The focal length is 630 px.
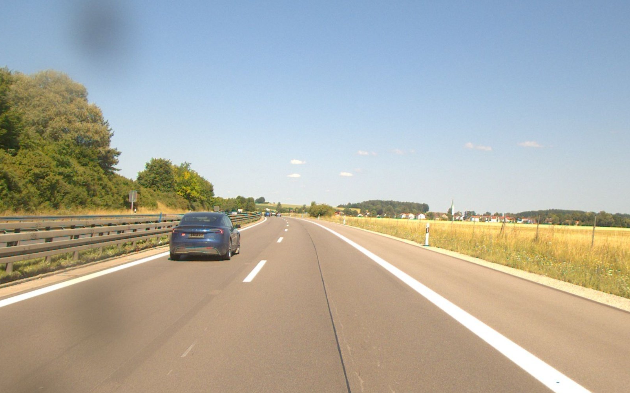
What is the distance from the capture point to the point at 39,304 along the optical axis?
1021cm

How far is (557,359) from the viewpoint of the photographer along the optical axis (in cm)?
654

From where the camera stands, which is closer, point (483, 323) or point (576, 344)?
point (576, 344)

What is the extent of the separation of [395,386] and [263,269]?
11.5 metres

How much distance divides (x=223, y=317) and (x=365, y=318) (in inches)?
81.0

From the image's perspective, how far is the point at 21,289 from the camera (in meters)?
12.4

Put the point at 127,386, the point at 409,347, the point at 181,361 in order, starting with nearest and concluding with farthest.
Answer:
the point at 127,386 < the point at 181,361 < the point at 409,347

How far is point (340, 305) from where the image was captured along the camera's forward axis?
10363 millimetres

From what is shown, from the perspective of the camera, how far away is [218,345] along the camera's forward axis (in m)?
7.24

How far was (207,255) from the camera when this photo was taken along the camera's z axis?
55.2ft

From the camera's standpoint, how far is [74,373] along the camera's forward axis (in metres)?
5.95

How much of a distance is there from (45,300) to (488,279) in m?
9.22

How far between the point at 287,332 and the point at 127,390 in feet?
9.36

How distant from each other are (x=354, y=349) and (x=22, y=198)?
5495 cm

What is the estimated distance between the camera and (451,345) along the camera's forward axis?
734 centimetres

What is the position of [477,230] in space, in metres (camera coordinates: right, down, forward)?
(8.87, 1.77, 34.39)

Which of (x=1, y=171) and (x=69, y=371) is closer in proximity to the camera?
(x=69, y=371)

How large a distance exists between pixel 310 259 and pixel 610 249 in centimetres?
965

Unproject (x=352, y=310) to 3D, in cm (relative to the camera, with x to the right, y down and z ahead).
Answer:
(58, 169, 978)

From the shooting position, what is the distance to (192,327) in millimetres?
8331

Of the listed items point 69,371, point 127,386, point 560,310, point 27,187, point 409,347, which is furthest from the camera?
point 27,187

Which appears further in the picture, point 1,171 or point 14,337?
point 1,171

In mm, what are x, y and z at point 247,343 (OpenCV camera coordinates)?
(-780, 1633, 7377)
